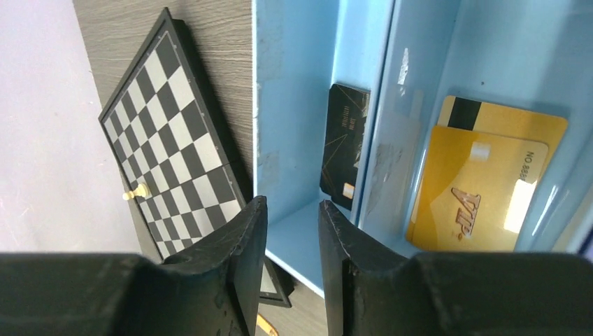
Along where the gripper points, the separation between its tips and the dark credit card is 3 in.
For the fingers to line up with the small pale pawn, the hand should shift 10 in left.
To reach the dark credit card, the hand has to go right.
